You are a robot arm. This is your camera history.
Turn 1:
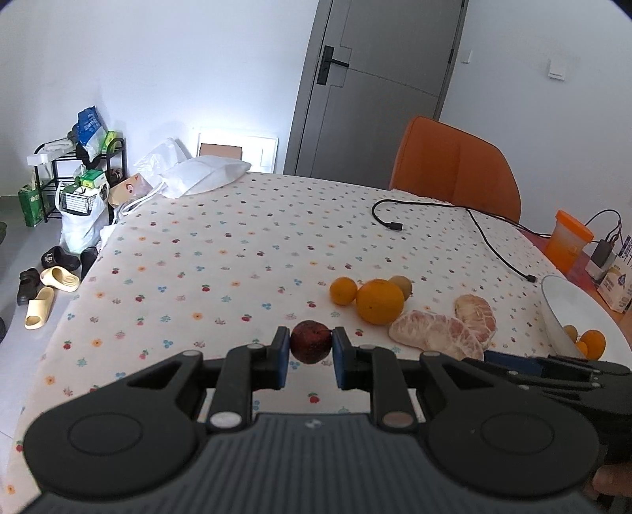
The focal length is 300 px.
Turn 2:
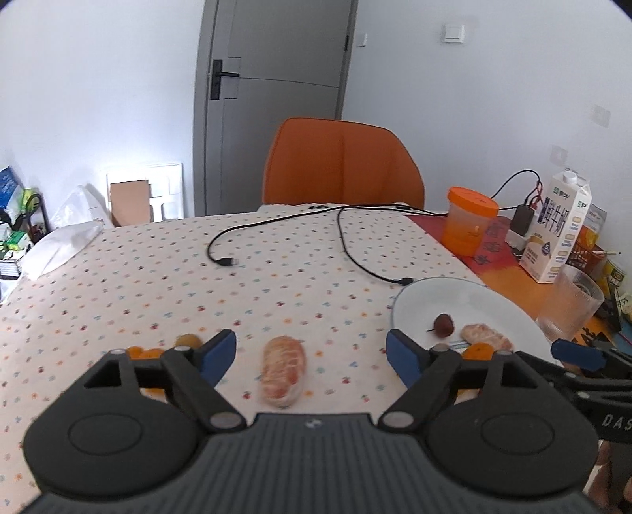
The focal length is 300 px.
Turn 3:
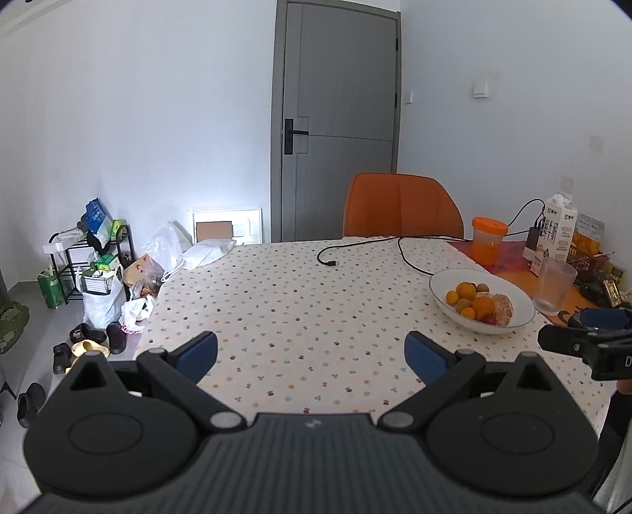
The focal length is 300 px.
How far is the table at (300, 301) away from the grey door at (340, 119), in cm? 166.0
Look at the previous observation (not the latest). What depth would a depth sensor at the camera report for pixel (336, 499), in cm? 3.8
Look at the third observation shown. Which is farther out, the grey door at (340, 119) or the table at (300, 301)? grey door
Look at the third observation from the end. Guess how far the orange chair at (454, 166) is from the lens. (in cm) 76.5
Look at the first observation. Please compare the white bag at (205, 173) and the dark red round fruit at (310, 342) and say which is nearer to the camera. dark red round fruit
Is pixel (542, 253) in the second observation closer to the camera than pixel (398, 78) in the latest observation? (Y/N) Y.
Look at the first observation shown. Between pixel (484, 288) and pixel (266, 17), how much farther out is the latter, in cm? 81.8
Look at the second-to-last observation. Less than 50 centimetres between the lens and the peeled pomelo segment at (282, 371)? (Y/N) Y.
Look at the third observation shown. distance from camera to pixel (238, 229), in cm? 192.4
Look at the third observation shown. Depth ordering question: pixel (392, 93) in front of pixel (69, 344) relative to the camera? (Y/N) N.
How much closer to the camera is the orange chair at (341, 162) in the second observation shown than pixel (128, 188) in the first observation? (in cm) 60.5
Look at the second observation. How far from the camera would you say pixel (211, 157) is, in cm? 153.1
